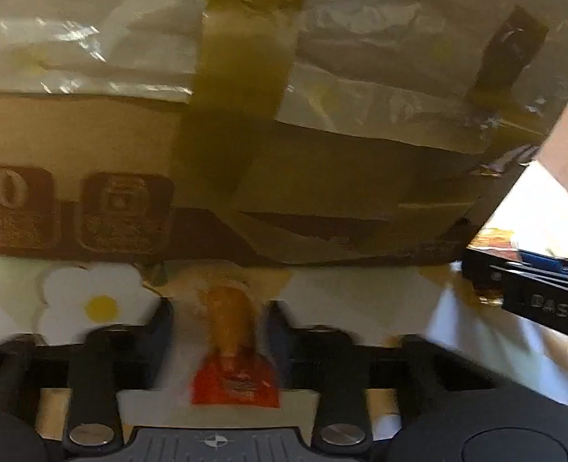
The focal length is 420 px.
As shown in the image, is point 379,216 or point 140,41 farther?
point 379,216

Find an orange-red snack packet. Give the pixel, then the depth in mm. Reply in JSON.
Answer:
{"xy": [234, 354], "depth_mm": 139}

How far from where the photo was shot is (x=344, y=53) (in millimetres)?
136

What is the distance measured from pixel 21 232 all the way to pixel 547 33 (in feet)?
0.827

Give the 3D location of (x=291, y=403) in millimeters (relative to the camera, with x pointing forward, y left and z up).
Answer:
(145, -4, -62)

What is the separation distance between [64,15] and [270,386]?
0.442ft

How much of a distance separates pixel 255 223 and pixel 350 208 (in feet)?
0.147

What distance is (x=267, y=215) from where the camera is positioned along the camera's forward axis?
7.13 inches

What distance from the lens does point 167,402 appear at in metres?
0.132

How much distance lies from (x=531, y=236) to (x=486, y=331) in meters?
0.170

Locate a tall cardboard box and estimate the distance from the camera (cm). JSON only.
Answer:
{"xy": [225, 80], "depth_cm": 13.0}

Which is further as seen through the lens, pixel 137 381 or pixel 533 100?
pixel 533 100

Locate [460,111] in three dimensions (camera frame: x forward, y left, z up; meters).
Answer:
(0.172, -0.080, 0.051)

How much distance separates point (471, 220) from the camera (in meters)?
0.233

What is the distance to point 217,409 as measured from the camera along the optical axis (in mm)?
134

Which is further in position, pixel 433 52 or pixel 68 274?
pixel 68 274

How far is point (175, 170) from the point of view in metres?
0.151

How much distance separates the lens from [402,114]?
162mm

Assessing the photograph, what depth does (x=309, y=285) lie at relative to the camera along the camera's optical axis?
21.1 centimetres
